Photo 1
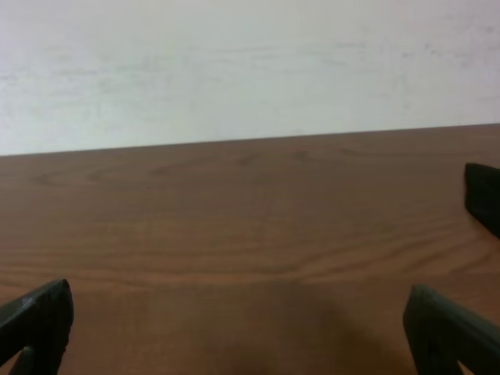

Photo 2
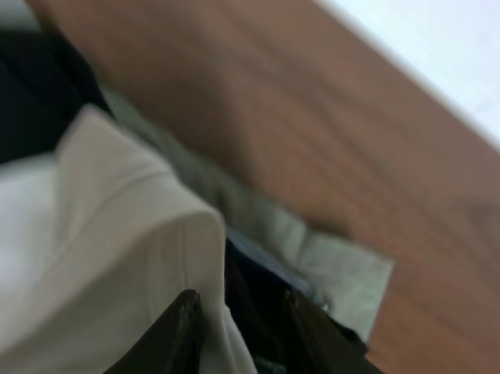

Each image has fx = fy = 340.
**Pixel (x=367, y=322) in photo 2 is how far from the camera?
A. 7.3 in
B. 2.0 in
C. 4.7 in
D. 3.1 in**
A

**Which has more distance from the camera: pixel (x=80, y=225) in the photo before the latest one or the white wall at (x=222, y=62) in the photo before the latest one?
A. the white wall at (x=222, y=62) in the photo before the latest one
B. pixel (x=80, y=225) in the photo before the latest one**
A

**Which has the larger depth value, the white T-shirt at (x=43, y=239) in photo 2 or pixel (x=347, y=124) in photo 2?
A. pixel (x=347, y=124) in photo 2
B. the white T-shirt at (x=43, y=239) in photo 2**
A

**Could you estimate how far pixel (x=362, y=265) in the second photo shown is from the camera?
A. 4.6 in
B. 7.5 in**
B

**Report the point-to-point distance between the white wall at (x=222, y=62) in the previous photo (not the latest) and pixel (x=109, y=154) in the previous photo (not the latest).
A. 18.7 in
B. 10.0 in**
B

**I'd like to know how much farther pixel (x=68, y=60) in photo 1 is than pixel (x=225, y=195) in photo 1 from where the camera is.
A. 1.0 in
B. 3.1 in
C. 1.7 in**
B

